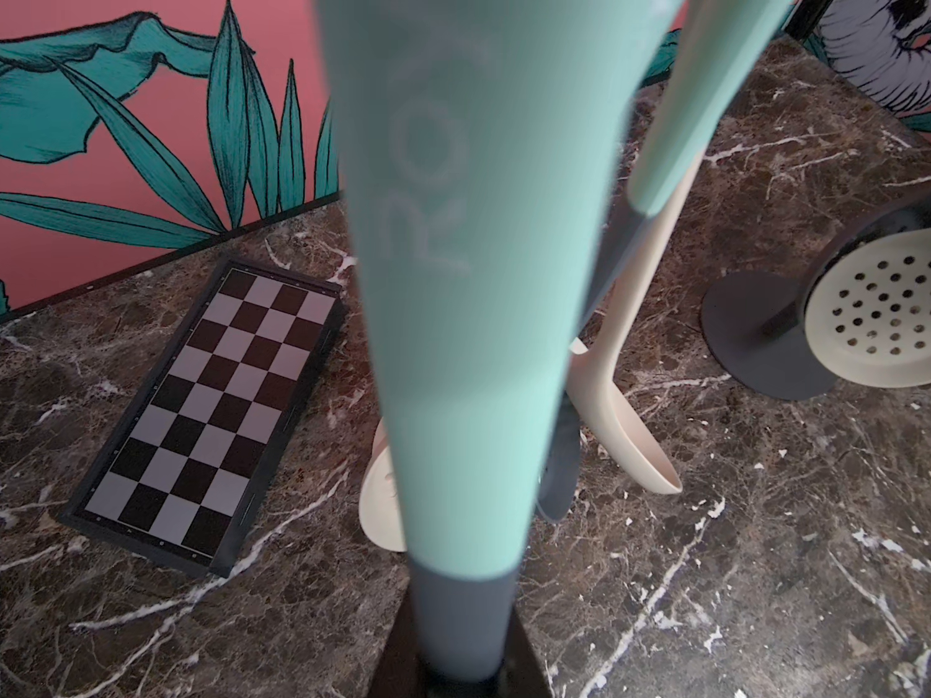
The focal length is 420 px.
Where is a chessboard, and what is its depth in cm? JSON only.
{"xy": [167, 497], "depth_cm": 32.0}
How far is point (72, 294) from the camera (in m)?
0.451
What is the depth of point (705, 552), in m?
0.340
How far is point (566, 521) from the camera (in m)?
0.349
